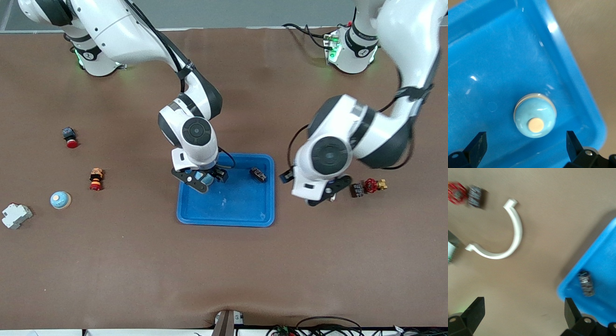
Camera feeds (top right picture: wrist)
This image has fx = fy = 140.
Query: What's the straight-line gap from fingertip to the blue bell located at x=534, y=120? Use centimetres. Reply in plain English.
Result: Around 2.1 centimetres to the blue bell located at x=534, y=120.
